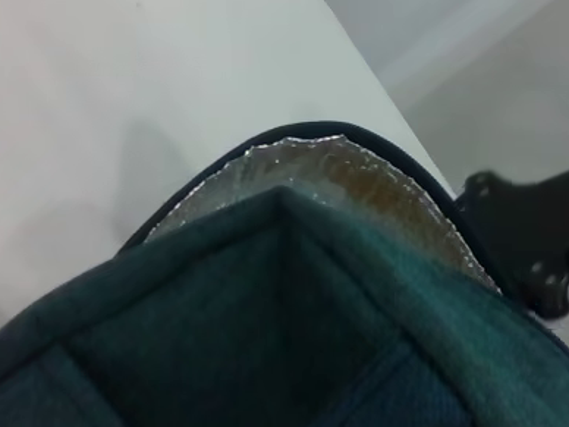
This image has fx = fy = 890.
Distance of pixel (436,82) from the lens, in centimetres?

Roughly 154.5 centimetres from the viewpoint.

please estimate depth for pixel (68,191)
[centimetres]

44.6 centimetres or so.

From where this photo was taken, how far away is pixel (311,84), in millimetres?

About 770 millimetres.

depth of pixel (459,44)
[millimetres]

1402 millimetres from the camera.

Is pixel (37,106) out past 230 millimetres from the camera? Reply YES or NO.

YES

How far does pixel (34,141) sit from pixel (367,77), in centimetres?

50.5 centimetres or so.

